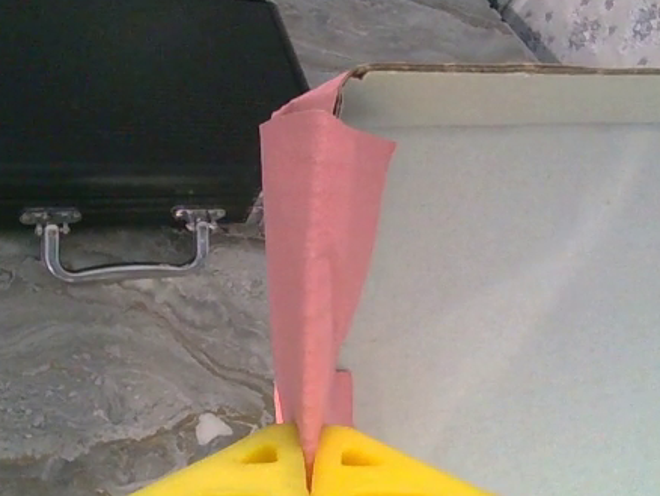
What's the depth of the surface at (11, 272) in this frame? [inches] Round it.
14
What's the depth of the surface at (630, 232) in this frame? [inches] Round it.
5
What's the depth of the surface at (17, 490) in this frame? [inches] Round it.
12
